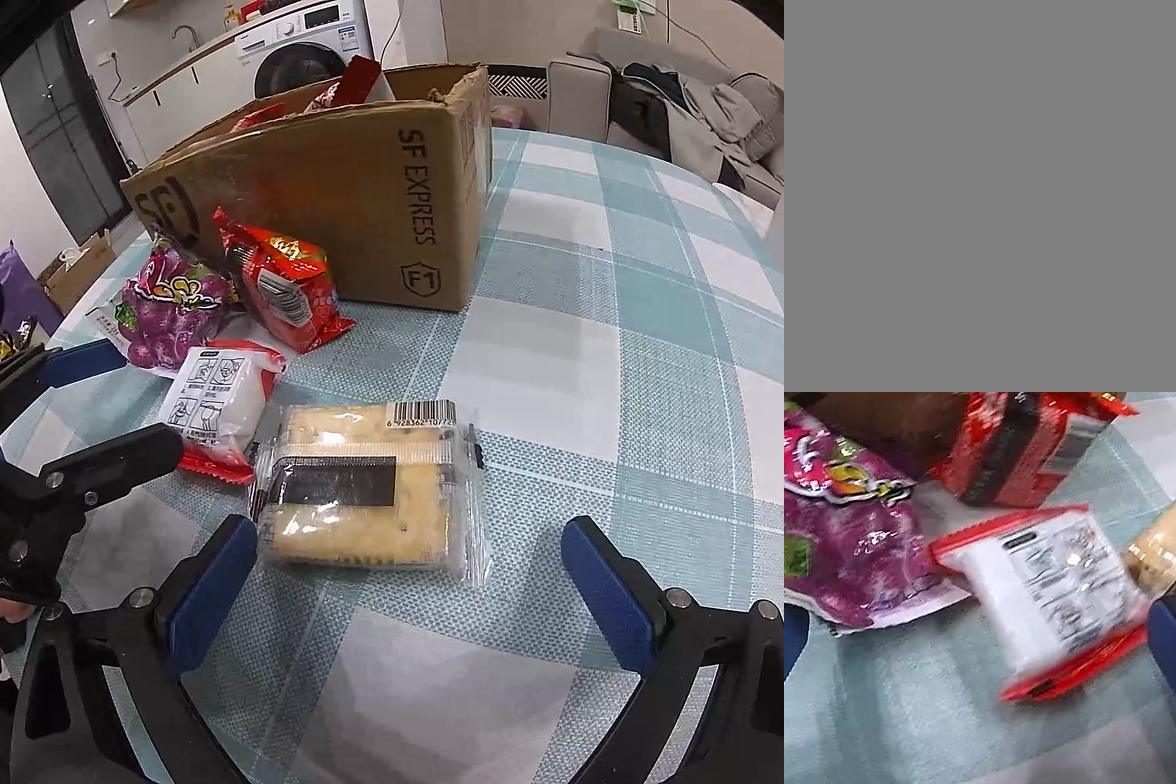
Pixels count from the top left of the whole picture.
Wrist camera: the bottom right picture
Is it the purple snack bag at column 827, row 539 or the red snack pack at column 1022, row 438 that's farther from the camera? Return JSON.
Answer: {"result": "red snack pack"}
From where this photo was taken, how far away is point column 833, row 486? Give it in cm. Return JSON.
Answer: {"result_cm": 12.4}
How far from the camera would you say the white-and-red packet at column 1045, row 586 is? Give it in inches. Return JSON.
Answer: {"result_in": 5.2}
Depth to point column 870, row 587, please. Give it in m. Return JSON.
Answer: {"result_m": 0.143}
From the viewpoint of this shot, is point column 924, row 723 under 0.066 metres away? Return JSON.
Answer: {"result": false}
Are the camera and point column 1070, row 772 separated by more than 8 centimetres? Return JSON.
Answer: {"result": true}
